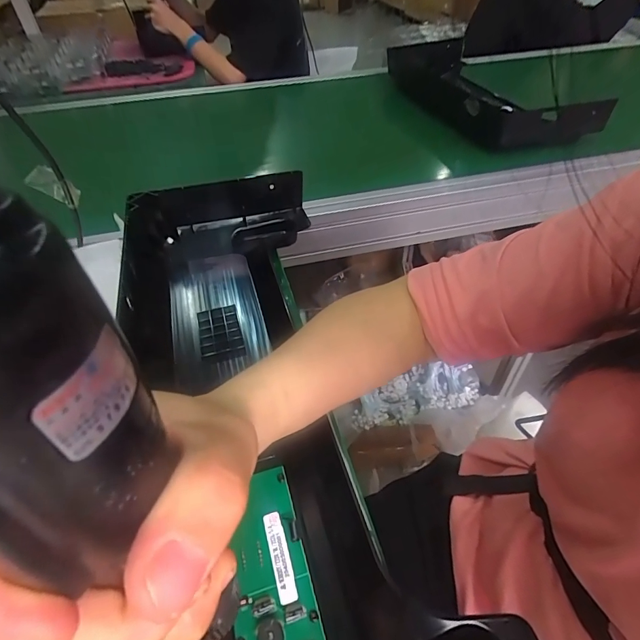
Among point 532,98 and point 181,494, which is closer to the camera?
point 181,494

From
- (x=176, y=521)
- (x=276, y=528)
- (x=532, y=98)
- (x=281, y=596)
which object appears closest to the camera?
(x=176, y=521)

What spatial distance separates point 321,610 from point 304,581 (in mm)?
17

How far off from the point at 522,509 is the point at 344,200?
1.399ft

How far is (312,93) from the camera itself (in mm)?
1005

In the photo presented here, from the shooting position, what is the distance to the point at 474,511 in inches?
16.02

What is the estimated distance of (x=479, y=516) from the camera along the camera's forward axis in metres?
0.402

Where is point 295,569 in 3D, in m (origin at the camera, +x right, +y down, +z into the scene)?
(-0.014, 0.148, 0.238)

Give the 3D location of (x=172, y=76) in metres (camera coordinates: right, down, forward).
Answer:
(-0.388, -0.642, 1.030)

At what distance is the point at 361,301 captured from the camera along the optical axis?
32.4 centimetres

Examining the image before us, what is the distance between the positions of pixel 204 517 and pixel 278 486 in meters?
0.189

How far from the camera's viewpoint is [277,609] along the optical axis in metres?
0.224

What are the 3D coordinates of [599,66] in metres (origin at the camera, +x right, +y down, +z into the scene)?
(0.890, -0.807, 1.253)

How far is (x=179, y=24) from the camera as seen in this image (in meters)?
1.122

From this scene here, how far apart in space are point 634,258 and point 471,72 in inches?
45.32

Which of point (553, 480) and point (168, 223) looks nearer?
point (553, 480)

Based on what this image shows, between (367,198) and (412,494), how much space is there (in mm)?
391

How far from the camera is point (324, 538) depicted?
0.814 feet

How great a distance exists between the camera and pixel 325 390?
244 millimetres

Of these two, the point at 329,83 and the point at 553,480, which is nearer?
the point at 553,480

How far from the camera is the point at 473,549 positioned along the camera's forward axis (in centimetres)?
38.2

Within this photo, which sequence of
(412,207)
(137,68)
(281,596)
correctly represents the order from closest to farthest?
(281,596), (412,207), (137,68)

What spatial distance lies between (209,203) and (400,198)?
0.895 feet
